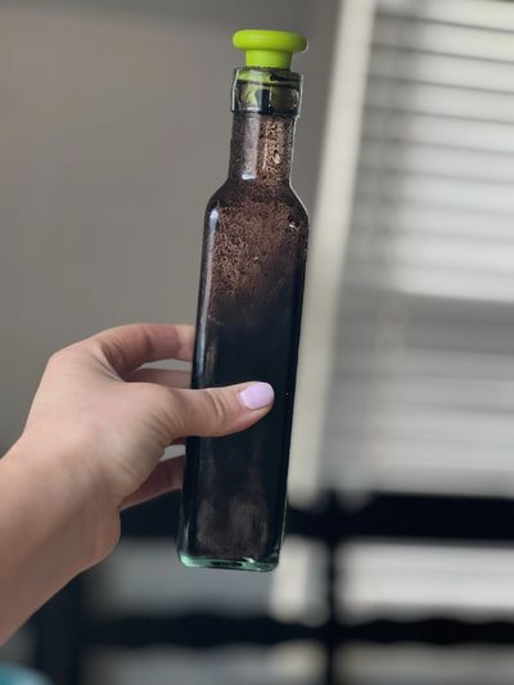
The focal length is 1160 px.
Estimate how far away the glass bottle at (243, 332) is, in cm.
74.3
